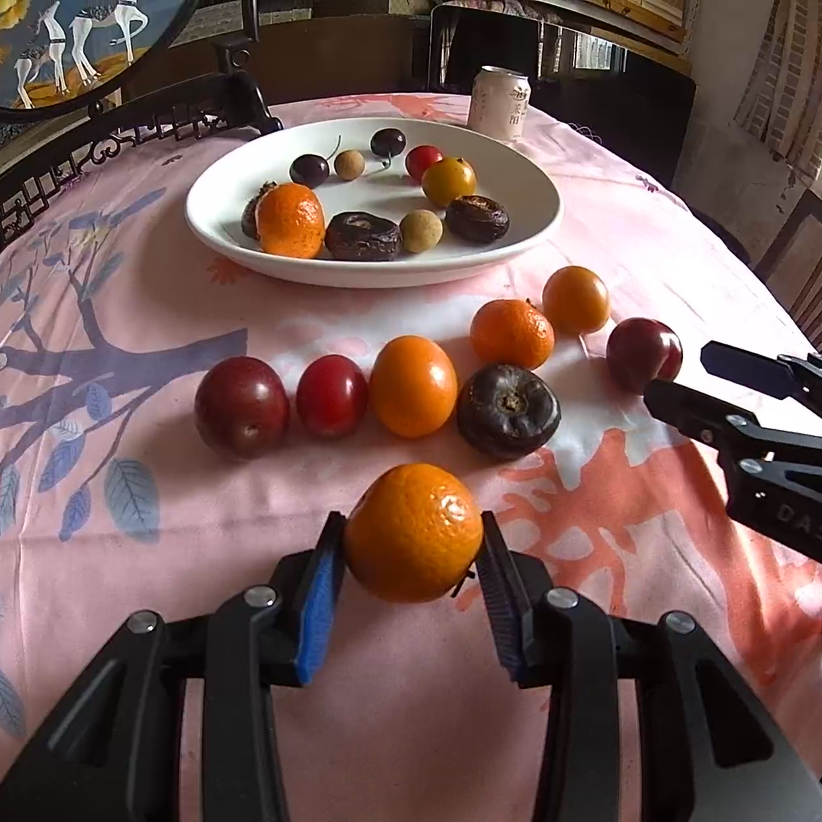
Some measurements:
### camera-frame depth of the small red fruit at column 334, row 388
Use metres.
0.148 m

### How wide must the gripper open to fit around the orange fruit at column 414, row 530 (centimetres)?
3.4 cm

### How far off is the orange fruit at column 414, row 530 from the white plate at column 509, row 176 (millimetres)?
293 mm

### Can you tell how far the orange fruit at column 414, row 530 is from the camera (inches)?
3.8 in

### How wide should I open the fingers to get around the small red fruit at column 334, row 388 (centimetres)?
2.7 cm

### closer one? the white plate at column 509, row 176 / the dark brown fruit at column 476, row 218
the dark brown fruit

